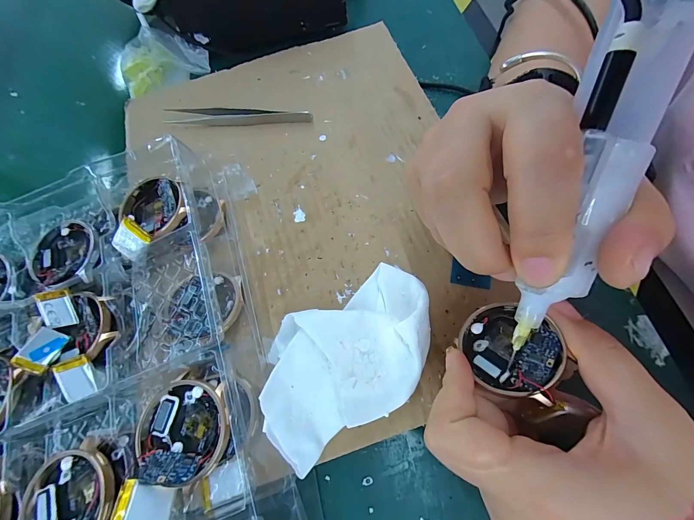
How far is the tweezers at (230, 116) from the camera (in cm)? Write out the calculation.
Opposite edges: (165, 120), (312, 120)
True size across the line of sight ≈ 12.1 cm
Size in pixels = 312 - 165 = 147 px
Focal length ≈ 310 px
Distance from the camera = focal length · true size / size in pixels = 310 · 12.1 / 147 = 25.5 cm
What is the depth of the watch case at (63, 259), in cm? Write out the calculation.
Opposite edges: (33, 255), (99, 255)
True size across the line of sight ≈ 4.2 cm
Size in pixels = 99 - 33 = 66 px
Distance from the camera = focal length · true size / size in pixels = 310 · 4.2 / 66 = 19.7 cm
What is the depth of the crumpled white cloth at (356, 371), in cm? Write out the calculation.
Opposite edges: (263, 423), (429, 301)
True size across the line of sight ≈ 11.2 cm
Size in pixels = √((429 - 263)² + (423 - 301)²) = 206 px
Distance from the camera = focal length · true size / size in pixels = 310 · 11.2 / 206 = 16.9 cm
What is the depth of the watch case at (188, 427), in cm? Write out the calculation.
Opposite edges: (181, 379), (181, 488)
True size across the line of sight ≈ 5.2 cm
Size in pixels = 488 - 379 = 109 px
Distance from the camera = focal length · true size / size in pixels = 310 · 5.2 / 109 = 14.8 cm
